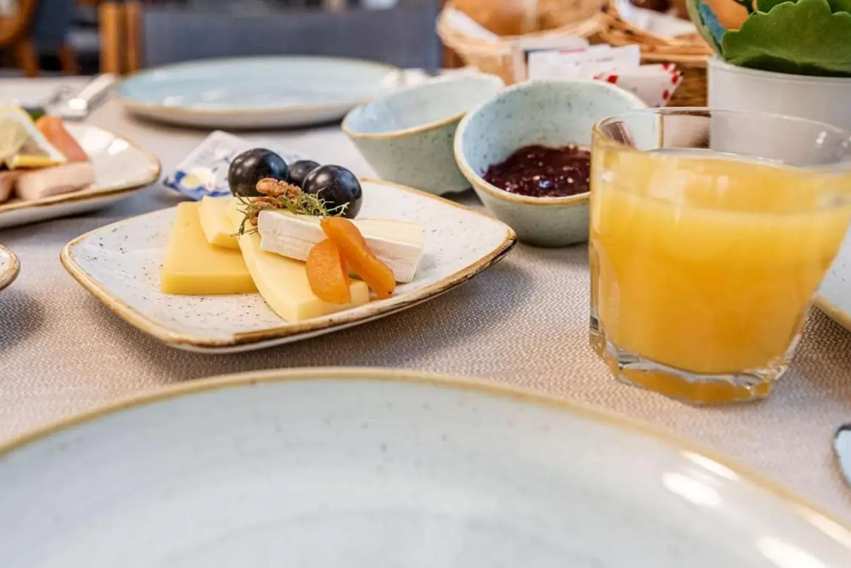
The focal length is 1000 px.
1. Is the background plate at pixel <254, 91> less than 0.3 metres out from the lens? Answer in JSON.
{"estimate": false}
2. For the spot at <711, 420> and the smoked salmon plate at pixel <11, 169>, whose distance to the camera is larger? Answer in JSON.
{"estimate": "smoked salmon plate at pixel <11, 169>"}
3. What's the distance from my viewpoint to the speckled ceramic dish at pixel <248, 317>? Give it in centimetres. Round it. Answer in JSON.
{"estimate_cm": 42}
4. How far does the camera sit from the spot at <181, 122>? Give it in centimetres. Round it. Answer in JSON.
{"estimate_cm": 72}
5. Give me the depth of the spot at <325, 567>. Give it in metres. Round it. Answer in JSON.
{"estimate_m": 0.30}
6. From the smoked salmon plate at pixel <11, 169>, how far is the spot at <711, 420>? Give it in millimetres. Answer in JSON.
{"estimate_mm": 388}
